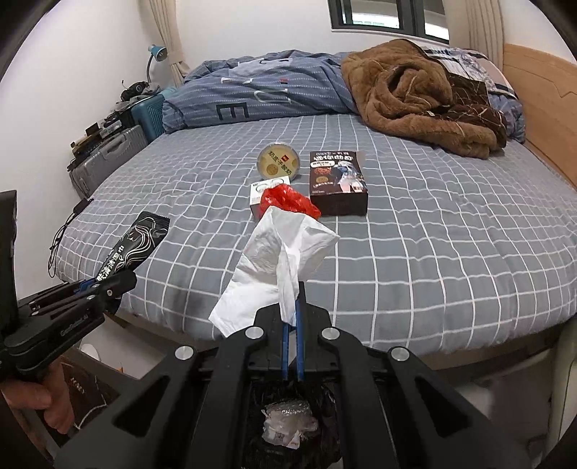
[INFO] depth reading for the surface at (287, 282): 107 mm
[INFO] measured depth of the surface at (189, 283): 287 mm
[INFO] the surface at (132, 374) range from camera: 612 mm
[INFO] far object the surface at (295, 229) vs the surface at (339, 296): The surface at (339, 296)
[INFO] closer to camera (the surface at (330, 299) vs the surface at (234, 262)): The surface at (330, 299)
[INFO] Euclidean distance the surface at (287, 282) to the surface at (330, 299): 158 mm
